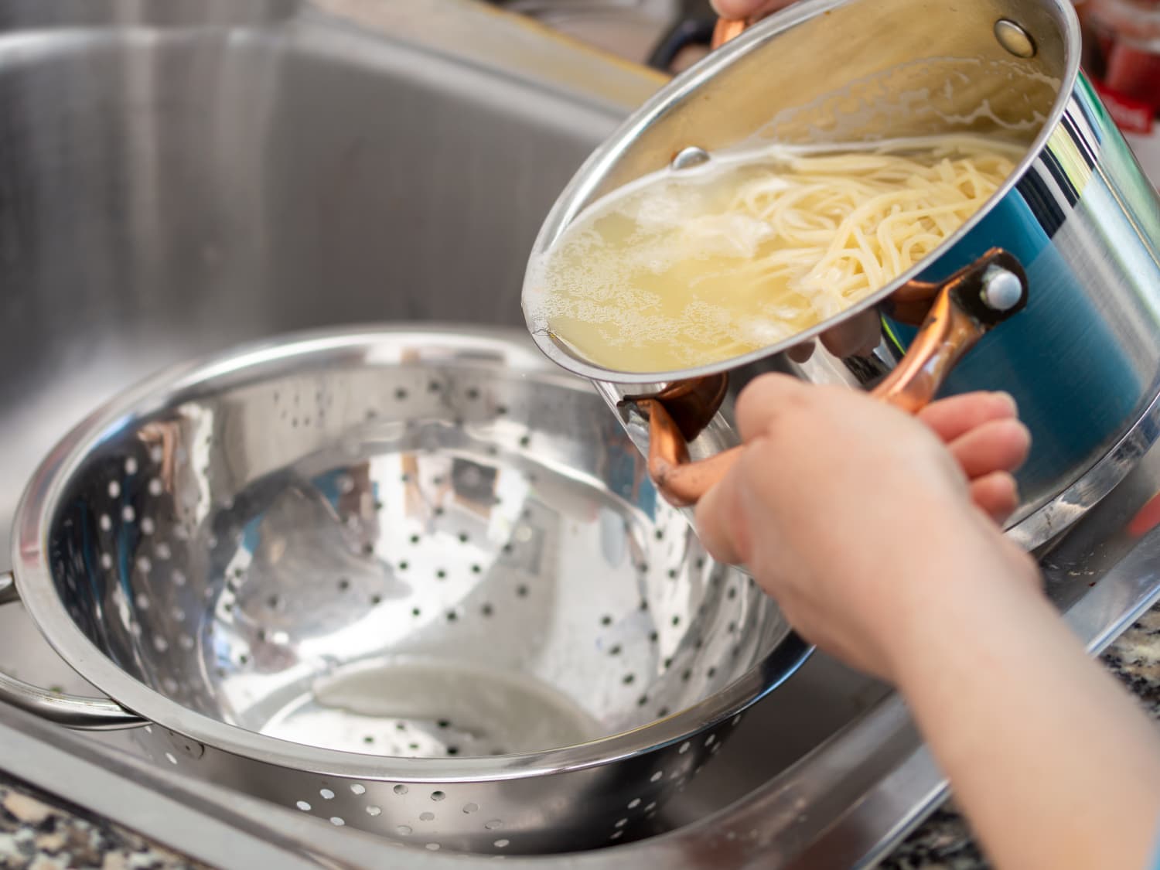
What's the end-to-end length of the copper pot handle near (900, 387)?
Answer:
approx. 113 mm
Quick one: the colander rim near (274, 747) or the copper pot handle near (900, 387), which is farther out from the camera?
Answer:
the colander rim
